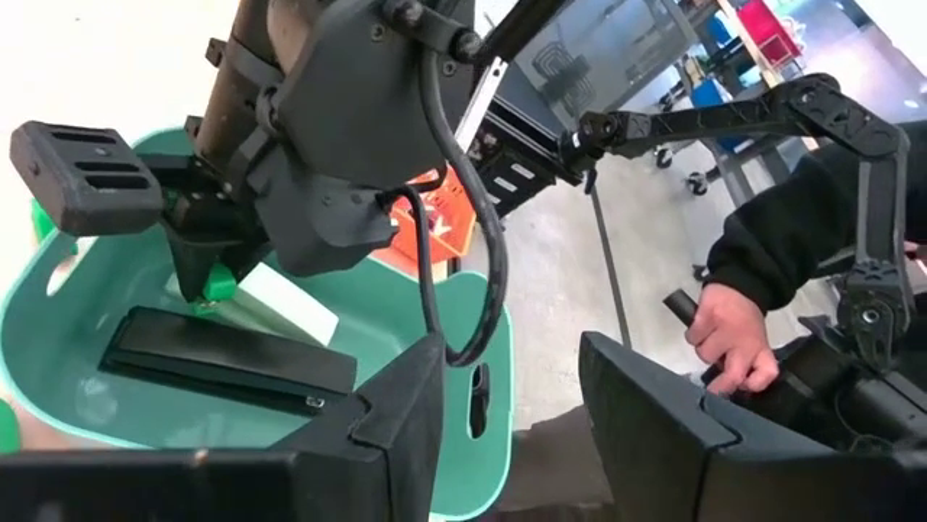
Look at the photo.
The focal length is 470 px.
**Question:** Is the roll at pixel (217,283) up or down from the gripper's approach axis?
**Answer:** For pointing at the roll at pixel (217,283), the required vertical shift in the gripper's own frame is down.

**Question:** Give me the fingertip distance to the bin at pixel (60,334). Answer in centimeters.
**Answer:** The gap from the gripper tips to the bin at pixel (60,334) is around 28.1cm.

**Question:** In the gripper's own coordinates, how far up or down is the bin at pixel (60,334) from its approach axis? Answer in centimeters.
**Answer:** In the gripper's frame, the vertical correction needed to align with the bin at pixel (60,334) is 6.9cm down.

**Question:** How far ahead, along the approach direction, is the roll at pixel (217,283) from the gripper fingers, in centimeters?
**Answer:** The approach-axis offset between the TCP and the roll at pixel (217,283) is 16.1cm.

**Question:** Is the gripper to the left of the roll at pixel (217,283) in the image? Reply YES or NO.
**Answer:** NO.

